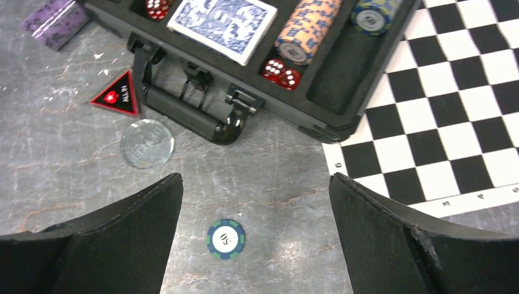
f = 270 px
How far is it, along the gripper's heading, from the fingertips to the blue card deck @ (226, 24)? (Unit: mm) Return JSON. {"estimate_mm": 176}
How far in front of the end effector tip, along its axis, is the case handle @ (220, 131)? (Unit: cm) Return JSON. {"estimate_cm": 10.5}
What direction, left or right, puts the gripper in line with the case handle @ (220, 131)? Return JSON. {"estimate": "left"}
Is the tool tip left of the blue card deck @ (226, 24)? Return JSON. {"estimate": false}
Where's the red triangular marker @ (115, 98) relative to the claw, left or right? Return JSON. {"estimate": "left"}
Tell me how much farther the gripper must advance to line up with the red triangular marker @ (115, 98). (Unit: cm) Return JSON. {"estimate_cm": 15.5}
